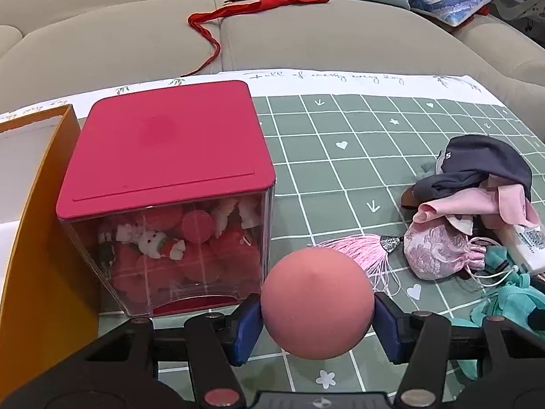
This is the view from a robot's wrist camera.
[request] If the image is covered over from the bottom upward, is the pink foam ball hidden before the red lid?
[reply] yes
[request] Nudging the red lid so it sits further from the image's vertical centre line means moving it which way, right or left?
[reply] left
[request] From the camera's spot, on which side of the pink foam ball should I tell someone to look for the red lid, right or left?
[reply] left
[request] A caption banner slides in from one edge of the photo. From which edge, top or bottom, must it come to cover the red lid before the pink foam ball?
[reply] top
